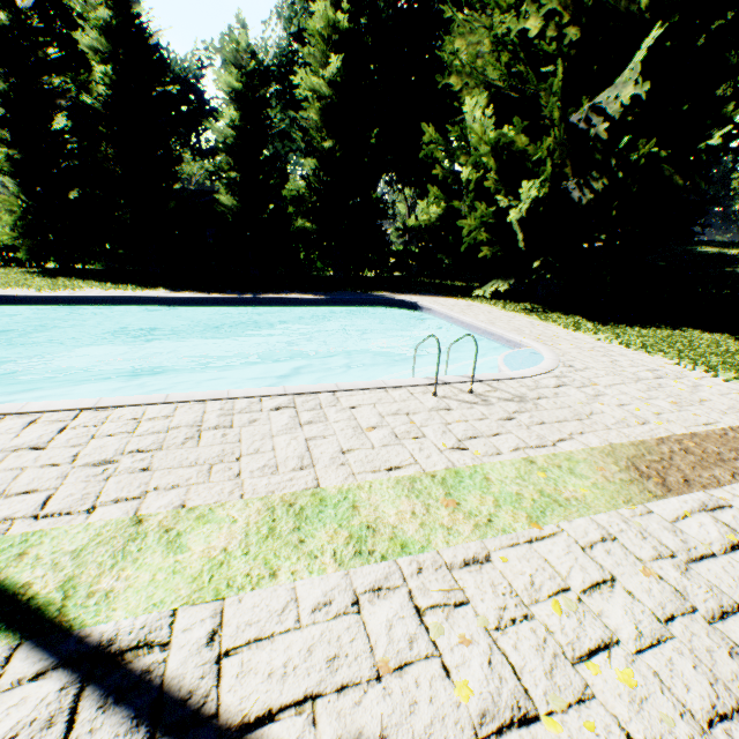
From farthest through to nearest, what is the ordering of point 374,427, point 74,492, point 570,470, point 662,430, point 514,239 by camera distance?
point 514,239, point 662,430, point 374,427, point 570,470, point 74,492

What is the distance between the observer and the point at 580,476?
407cm

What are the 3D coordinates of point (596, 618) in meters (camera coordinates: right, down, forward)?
(1.52, 1.67, 2.48)

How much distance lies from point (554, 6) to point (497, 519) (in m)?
16.7

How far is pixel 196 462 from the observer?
154 inches

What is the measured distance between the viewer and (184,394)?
5445 mm

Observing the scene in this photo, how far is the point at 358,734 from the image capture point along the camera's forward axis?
1824 millimetres

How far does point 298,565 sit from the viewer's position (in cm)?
276

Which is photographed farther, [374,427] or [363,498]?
[374,427]

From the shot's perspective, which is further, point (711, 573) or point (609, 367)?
point (609, 367)

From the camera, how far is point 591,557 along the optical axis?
298cm

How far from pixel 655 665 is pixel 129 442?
195 inches

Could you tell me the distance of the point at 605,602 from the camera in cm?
260

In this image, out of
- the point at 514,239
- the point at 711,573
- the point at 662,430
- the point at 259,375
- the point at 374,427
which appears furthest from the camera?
the point at 514,239

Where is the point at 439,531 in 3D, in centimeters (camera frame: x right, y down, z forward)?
(60, 139, 316)

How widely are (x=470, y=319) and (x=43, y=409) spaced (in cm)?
1102

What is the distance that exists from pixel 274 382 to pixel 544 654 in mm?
10995

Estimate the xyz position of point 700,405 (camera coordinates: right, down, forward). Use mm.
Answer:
(5561, 611, 6211)

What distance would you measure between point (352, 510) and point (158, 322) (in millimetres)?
13453

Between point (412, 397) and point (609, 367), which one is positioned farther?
point (609, 367)

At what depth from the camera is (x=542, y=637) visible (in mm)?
2332

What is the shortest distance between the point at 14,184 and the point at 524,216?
22.7 metres

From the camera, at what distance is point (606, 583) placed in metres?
2.74
